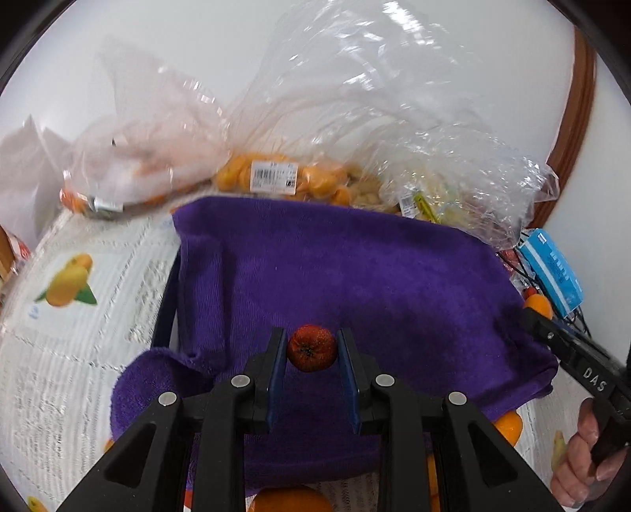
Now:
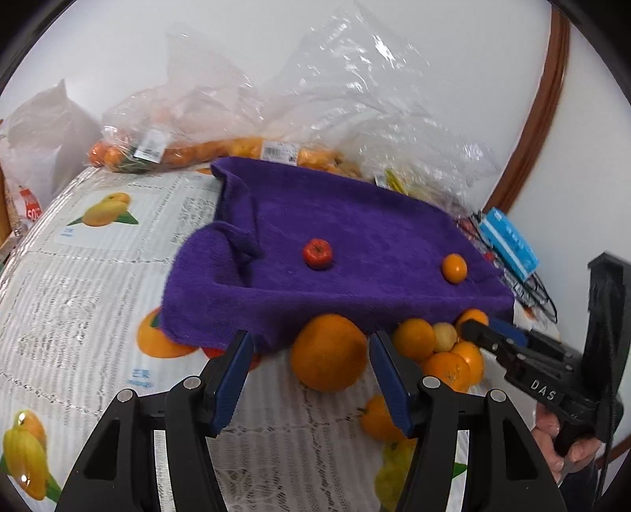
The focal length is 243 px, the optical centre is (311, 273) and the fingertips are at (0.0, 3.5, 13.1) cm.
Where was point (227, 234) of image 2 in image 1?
[171, 360]
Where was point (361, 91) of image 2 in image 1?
[371, 89]
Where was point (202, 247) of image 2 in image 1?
[135, 395]
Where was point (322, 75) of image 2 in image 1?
[310, 67]
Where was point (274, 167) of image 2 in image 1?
[258, 206]
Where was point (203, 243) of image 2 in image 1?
[137, 386]
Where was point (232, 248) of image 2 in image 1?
[180, 376]
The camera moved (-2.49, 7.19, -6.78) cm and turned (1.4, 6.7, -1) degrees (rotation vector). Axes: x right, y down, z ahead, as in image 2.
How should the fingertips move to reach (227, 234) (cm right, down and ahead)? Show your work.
In image 1: (171, 360)
Lens distortion: too large to triangulate
Depth by eye: about 15.9 cm
Right of the camera: about -5.8 cm
Down from the camera: about -2.7 cm
From the fingertips = (right, down, depth) - fingertips = (-5.8, -2.7, 15.9) - (0.0, 3.5, 13.1) = (-5.8, -6.2, 2.8) cm
Between the fingers? no
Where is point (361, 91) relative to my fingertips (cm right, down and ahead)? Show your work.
In image 1: (371, 89)
Lens distortion: too large to triangulate
Depth by eye: about 16.8 cm
Right of the camera: about 4.5 cm
Down from the camera: about -16.3 cm
From the fingertips = (right, down, depth) - fingertips = (4.5, -16.3, 16.8) - (0.0, 3.5, 13.1) = (4.5, -19.8, 3.7) cm
Between the fingers? no
